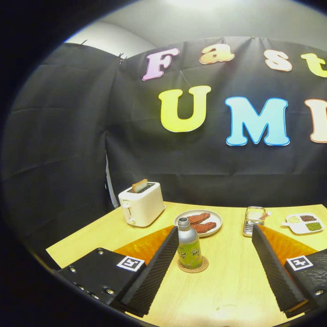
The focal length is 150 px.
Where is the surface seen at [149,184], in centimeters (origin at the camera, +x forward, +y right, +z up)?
(73.4, -7.2, -11.4)

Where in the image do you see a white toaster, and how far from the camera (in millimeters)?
[141,204], 586 millimeters

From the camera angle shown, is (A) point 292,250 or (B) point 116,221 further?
(B) point 116,221

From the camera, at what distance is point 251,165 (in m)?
0.65

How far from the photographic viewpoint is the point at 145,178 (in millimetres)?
1015

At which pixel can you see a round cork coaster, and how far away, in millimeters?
(203, 265), 316 millimeters

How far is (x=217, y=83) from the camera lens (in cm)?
69.4

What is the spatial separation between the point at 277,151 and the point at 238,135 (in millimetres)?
227

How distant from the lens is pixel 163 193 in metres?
0.95

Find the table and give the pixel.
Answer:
(235, 281)

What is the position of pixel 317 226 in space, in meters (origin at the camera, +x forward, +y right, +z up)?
(0.270, 0.535, -0.275)

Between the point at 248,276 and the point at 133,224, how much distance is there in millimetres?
494

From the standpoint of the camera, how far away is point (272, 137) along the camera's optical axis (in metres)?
0.57

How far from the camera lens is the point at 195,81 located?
0.76 metres

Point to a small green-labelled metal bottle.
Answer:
(189,245)

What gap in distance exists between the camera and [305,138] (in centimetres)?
47.2

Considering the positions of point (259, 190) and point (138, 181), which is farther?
point (138, 181)

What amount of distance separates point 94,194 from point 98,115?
2.291ft

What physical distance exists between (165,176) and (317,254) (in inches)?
35.08

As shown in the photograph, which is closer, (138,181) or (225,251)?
(225,251)

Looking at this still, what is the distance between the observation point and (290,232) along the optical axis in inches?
13.07
